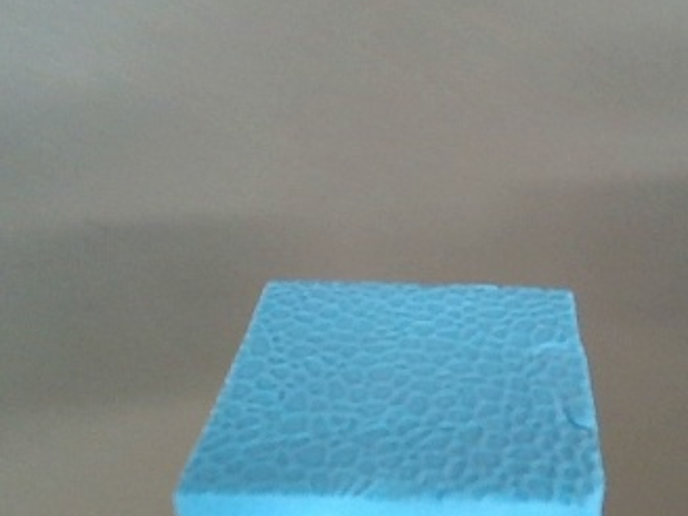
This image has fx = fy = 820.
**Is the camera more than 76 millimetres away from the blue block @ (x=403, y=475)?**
yes

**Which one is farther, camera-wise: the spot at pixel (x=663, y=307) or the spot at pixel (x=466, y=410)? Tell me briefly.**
The spot at pixel (x=663, y=307) is deeper.

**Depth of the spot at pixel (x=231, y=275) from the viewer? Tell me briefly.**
It's 359 millimetres away.

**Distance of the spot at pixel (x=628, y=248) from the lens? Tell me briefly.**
The camera is 337 millimetres from the spot at pixel (x=628, y=248).

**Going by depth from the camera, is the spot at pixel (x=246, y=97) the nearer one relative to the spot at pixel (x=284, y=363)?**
no

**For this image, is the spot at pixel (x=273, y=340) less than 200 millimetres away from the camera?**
yes

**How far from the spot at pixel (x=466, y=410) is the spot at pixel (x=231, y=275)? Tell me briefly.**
It's about 242 millimetres.

